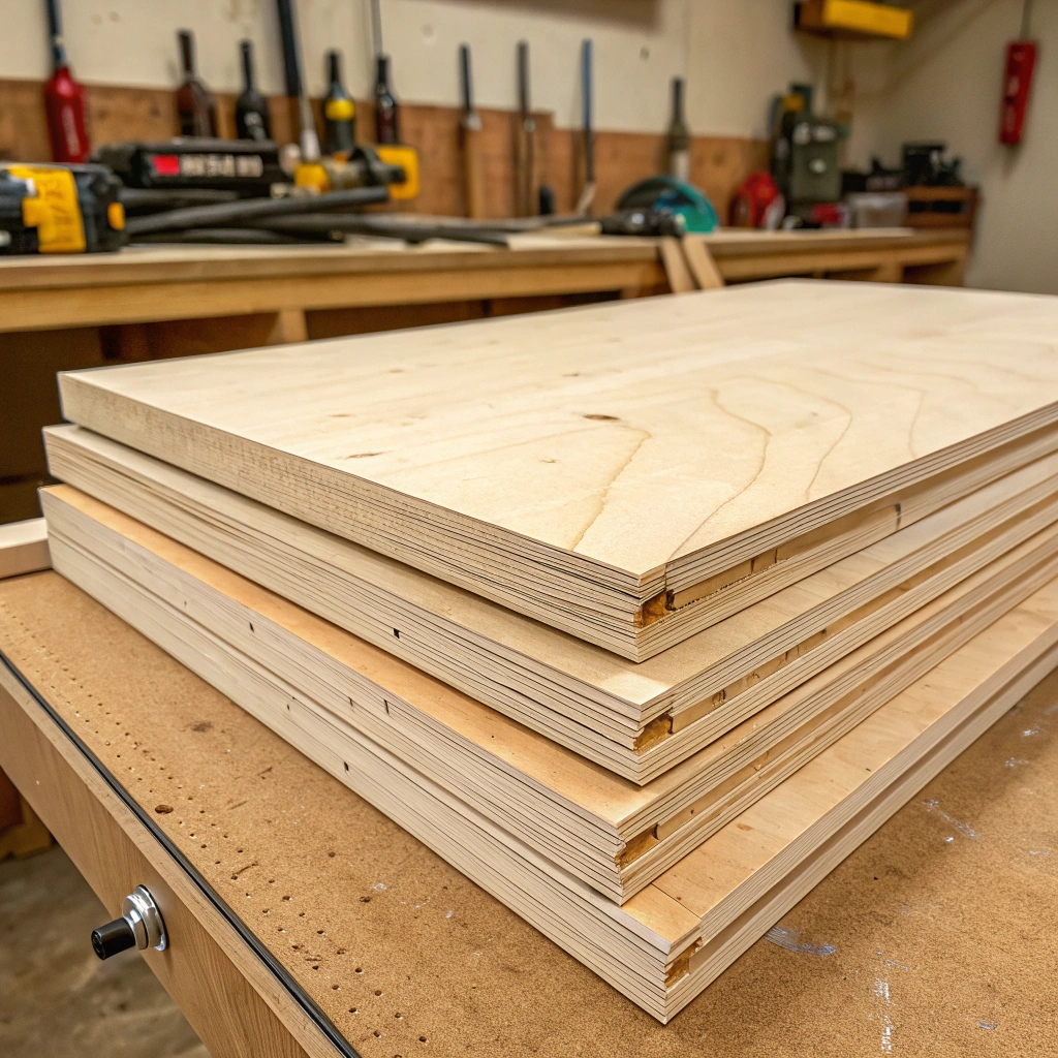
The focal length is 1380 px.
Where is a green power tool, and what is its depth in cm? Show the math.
Pixel: (672, 203)
Edge pixels: (628, 188), (718, 218)
Apparent span = sqrt((718 - 628)**2 + (218 - 188)**2) = 95 px
Real span ~ 16.6 cm
Distance from the camera = focal length * real span / apparent span = 1380 * 16.6 / 95 = 241.1 cm
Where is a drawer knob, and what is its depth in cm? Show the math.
Pixel: (132, 927)
Edge pixels: (95, 953), (157, 909)
Apparent span = sqrt((157 - 95)**2 + (953 - 909)**2) = 76 px
Real span ~ 5.6 cm
Distance from the camera = focal length * real span / apparent span = 1380 * 5.6 / 76 = 101.7 cm
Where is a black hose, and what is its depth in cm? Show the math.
Pixel: (254, 211)
Edge pixels: (125, 227), (387, 193)
Apparent span = sqrt((387 - 125)**2 + (227 - 193)**2) = 264 px
Real span ~ 33.4 cm
Distance from the camera = focal length * real span / apparent span = 1380 * 33.4 / 264 = 174.6 cm
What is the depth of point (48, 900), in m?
1.635
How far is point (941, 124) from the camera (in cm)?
323.2
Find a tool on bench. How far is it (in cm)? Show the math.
Pixel: (195, 165)
Edge pixels: (92, 159), (287, 176)
Apparent span = sqrt((287 - 92)**2 + (176 - 159)**2) = 196 px
Real span ~ 25.2 cm
Distance from the camera = focal length * real span / apparent span = 1380 * 25.2 / 196 = 177.4 cm
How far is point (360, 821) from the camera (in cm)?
102.6
